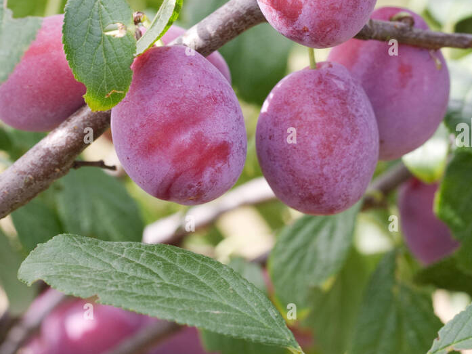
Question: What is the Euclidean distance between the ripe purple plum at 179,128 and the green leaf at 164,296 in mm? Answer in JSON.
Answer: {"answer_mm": 47}

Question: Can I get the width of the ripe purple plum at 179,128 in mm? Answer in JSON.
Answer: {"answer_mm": 38}

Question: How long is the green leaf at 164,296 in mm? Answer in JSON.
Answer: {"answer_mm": 75}

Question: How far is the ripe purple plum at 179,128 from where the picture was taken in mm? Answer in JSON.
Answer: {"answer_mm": 384}

